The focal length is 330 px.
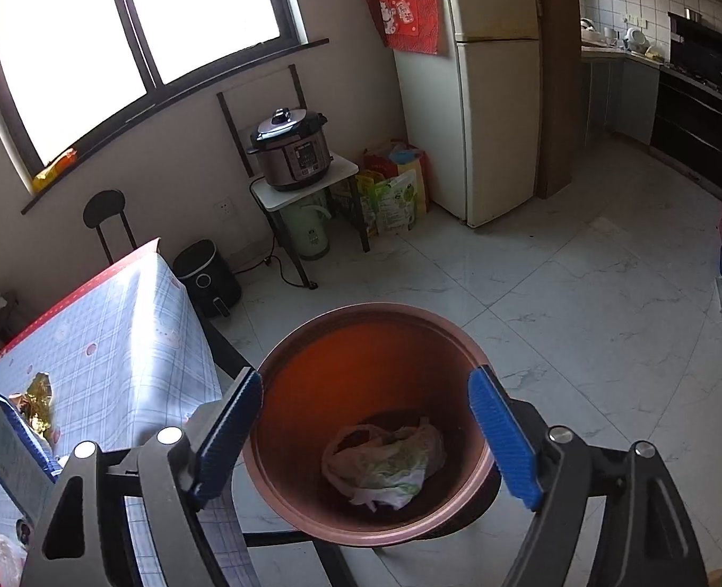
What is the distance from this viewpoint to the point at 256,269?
1.583 metres

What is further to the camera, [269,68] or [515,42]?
[269,68]

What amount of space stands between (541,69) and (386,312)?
142.8 cm

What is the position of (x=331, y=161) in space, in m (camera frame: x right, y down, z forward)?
(-0.117, -0.516, 1.204)

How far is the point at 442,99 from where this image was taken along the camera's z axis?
1102 millimetres

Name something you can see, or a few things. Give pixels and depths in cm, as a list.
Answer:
- crumpled plastic bag (387,460): 40.5 cm
- fridge (493,89): 98.6 cm
- small stand (344,169): 120.0 cm
- air fryer (207,277): 127.8 cm
- brown round bin (371,423): 45.9 cm

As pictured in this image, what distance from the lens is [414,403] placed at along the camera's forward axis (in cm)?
44.0

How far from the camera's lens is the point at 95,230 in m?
1.075

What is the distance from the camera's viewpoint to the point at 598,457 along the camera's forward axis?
0.061m

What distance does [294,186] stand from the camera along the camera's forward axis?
1148 millimetres

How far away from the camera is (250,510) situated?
2.637 feet

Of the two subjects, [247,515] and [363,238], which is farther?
[363,238]

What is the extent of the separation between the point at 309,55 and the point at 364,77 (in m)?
0.297

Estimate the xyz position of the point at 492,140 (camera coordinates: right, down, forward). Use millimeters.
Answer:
(531, -616, 1145)

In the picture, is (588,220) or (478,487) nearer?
(478,487)

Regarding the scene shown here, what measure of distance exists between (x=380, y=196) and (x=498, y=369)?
33.85 inches

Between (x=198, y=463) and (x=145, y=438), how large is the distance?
0.256 meters

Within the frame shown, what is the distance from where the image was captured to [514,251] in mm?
1319
